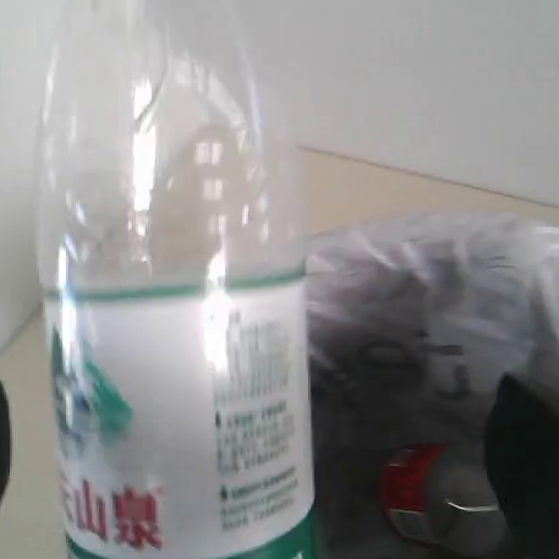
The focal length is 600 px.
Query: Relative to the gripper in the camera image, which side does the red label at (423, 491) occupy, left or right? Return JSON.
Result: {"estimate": "right"}
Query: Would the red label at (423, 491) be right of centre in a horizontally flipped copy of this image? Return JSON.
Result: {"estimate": "no"}
